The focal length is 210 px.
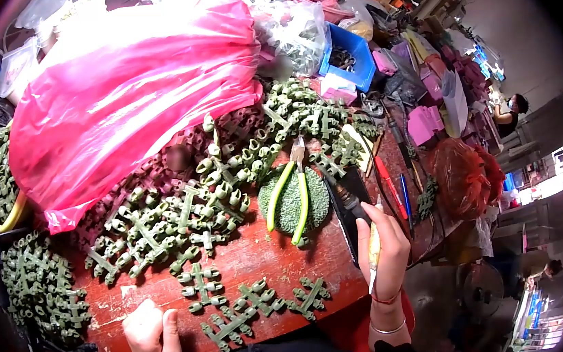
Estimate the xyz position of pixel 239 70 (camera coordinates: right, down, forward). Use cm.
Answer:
(-5.1, -13.3, 23.7)

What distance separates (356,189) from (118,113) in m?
0.370

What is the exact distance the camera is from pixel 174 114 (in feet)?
0.742

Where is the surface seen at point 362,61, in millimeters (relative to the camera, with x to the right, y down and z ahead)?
(200, -288, 439)

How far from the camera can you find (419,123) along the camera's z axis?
1.442 ft

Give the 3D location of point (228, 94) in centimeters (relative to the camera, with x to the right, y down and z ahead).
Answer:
(-6.0, -9.4, 22.5)

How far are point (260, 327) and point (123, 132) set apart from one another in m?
0.307

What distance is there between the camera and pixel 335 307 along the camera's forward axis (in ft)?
0.906

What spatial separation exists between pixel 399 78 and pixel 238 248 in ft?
1.702

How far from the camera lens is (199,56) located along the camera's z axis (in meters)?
0.230

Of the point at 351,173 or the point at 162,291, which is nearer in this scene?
the point at 162,291

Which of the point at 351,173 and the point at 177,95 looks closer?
the point at 177,95

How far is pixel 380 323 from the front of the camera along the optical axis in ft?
0.843

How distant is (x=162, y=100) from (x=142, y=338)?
0.882 feet

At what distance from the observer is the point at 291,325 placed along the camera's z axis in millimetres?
251

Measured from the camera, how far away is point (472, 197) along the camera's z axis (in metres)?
0.355

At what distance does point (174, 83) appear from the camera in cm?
20.7

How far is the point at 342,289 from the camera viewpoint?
0.954ft

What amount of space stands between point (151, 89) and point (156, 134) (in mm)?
61

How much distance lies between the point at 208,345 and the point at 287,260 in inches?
6.87
